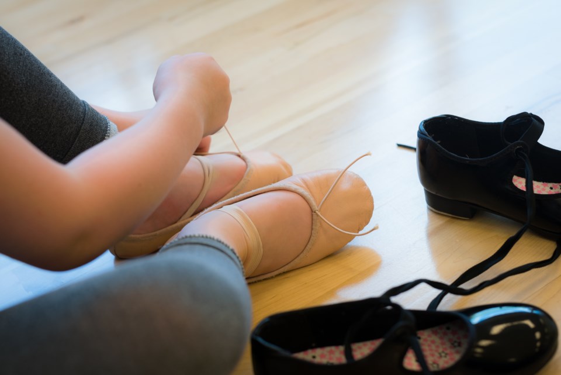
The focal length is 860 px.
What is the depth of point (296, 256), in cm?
68.2
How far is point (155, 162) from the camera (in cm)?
55.8
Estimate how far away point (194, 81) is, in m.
0.633
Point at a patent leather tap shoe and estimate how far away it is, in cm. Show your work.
Position in the image: (403, 340)
Endpoints: (251, 342), (555, 337)
Apparent size = sqrt((555 - 251)^2 + (342 - 337)^2) = 304 px
Physical size ≈ 19.8 cm
Depth = focal length * physical size / apparent size = 860 * 19.8 / 304 = 56.0 cm
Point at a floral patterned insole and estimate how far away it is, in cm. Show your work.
Position in the image: (430, 345)
Endpoints: (294, 355), (466, 343)
Apparent size = sqrt((466 - 294)^2 + (355 - 343)^2) = 172 px
Physical size ≈ 11.6 cm
Depth = focal length * physical size / apparent size = 860 * 11.6 / 172 = 58.0 cm
